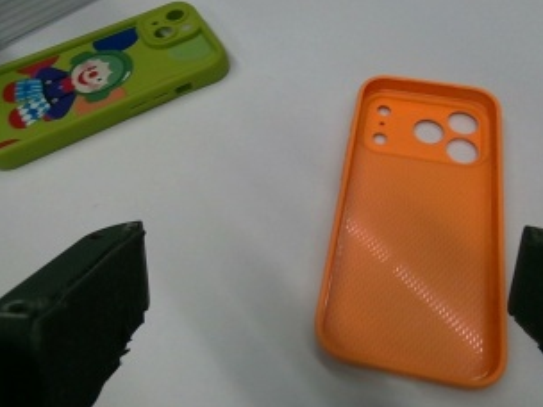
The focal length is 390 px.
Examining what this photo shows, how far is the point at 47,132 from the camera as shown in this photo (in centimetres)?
21.9

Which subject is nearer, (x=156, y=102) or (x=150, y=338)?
(x=150, y=338)

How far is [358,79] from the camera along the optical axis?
235 millimetres

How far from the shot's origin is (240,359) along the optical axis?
0.16 m

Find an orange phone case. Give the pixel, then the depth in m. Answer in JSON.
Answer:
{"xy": [420, 227], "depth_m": 0.182}

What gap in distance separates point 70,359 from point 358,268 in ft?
0.44

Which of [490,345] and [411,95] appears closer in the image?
[490,345]

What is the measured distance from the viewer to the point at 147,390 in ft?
0.53

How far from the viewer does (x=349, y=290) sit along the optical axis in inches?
6.73

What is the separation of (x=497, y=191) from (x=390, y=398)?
107 millimetres

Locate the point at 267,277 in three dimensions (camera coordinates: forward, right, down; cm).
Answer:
(17.9, -0.2, 3.4)

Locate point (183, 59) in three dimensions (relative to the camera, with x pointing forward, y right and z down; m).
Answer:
(0.242, -0.054, -0.089)

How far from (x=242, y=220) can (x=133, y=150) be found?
0.08 m

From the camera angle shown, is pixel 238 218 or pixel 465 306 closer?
pixel 465 306

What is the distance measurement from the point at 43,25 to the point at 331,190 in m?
0.25

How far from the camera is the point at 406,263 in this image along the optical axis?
0.571 feet

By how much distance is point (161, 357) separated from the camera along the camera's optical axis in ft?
0.55

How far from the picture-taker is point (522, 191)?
0.615ft
